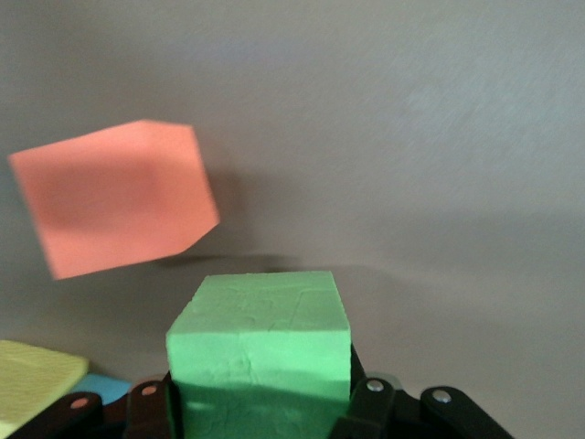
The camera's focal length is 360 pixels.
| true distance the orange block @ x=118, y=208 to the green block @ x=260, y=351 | 3.5 inches. |
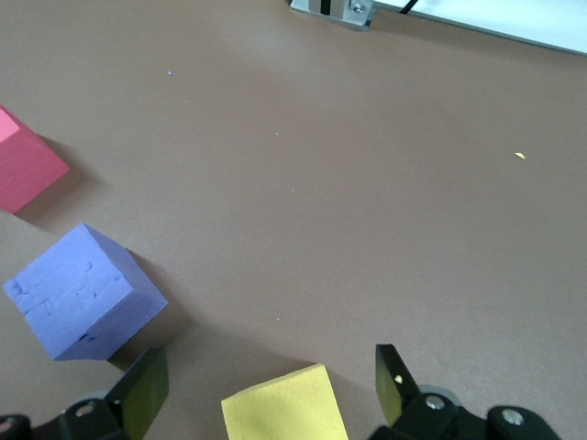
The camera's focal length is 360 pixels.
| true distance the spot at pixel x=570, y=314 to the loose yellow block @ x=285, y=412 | 8.7 inches. |
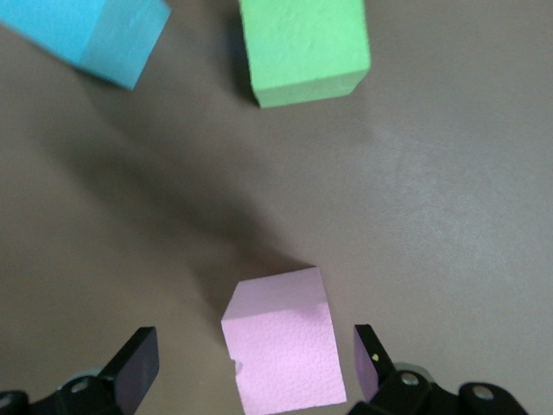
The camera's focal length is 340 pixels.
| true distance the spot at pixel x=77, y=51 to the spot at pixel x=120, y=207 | 4.2 inches. |
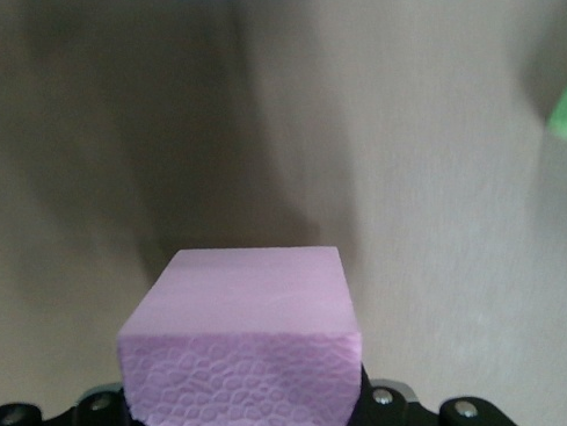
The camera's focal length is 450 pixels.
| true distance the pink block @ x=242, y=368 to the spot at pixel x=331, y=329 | 0.9 inches. |
